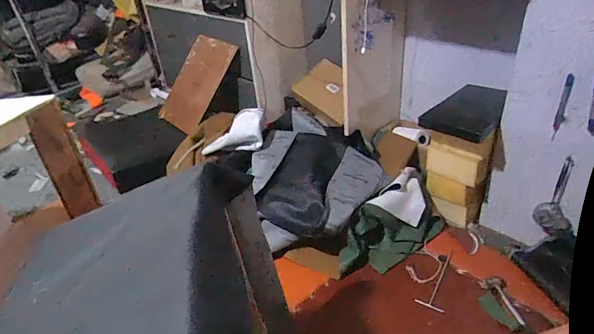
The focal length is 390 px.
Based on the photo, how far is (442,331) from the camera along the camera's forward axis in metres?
0.867

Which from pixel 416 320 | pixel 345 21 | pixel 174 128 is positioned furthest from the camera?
pixel 174 128

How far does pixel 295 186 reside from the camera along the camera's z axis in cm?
111.4

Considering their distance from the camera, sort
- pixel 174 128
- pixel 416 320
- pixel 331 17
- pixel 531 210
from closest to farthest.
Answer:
1. pixel 416 320
2. pixel 531 210
3. pixel 331 17
4. pixel 174 128

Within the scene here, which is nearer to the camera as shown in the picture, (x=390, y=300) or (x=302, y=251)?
(x=390, y=300)

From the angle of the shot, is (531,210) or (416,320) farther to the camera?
(531,210)

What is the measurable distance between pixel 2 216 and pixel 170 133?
0.785 metres

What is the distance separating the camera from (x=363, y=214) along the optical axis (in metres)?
1.031

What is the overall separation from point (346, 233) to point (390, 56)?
0.589 metres

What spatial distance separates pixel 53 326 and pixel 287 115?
0.987 metres

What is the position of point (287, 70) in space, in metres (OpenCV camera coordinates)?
(-0.038, -0.385, 1.535)

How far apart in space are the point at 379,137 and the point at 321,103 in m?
0.254

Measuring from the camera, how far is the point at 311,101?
1.451 metres

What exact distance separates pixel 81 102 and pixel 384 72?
5.065 ft

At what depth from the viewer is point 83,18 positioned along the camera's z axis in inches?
79.56

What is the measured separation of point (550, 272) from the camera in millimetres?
941

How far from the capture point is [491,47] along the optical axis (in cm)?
109.8

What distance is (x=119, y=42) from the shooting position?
205.0 centimetres

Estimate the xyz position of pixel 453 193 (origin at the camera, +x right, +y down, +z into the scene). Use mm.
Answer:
(440, 74, 1084)

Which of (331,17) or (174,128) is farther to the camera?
(174,128)

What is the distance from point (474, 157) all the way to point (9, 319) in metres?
0.975

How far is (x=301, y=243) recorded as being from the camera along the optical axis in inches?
42.72

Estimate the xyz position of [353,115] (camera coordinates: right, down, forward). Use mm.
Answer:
(191, -175, 1313)
